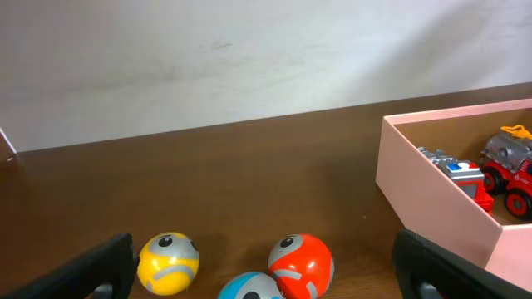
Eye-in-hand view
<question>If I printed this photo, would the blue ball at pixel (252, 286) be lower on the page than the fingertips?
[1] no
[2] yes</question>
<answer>2</answer>
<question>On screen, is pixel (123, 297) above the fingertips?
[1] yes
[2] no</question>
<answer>2</answer>
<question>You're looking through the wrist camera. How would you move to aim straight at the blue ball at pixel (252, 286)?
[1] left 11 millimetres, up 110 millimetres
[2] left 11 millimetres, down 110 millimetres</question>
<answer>2</answer>
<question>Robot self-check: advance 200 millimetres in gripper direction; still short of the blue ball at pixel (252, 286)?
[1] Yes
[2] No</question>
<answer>2</answer>
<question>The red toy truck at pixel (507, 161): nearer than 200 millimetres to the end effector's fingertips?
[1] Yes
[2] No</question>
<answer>2</answer>
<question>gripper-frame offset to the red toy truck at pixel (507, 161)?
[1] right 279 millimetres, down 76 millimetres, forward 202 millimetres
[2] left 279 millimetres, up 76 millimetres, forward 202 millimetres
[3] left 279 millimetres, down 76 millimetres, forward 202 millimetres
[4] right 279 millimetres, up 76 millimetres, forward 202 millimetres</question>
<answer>1</answer>
